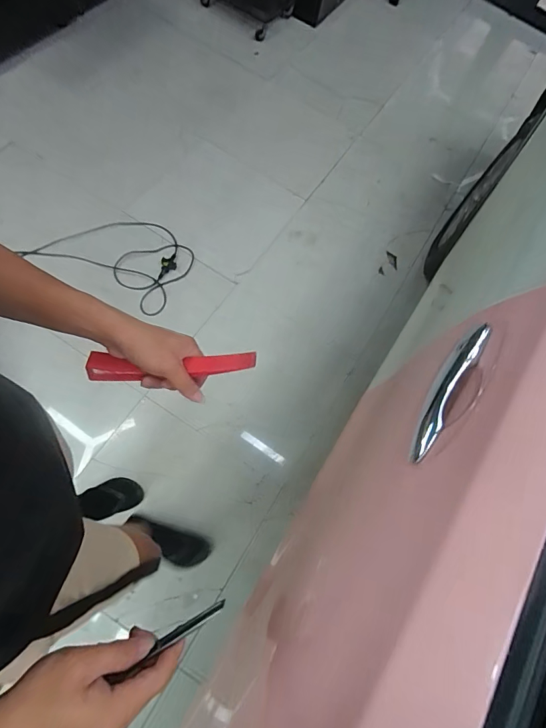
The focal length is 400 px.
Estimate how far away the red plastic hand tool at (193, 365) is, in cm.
50.4
